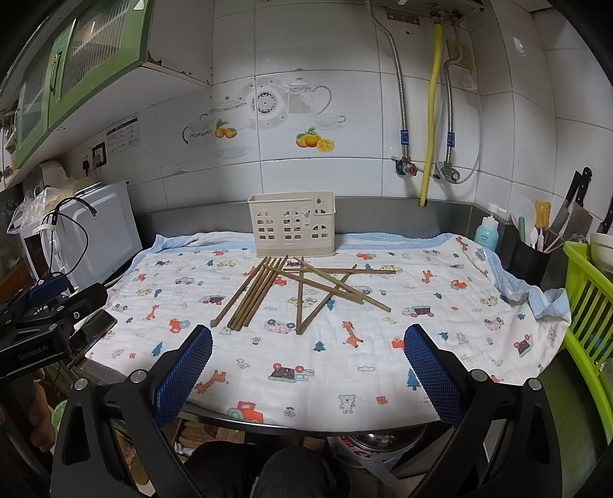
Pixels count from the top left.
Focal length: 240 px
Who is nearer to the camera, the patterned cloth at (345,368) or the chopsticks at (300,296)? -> the patterned cloth
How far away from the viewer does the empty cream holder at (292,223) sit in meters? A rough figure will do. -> 0.52 metres
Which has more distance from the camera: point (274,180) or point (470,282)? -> point (274,180)
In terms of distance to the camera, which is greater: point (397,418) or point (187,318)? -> point (187,318)
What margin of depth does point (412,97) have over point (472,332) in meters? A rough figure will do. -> 0.17 metres
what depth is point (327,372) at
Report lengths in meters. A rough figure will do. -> 0.28 metres
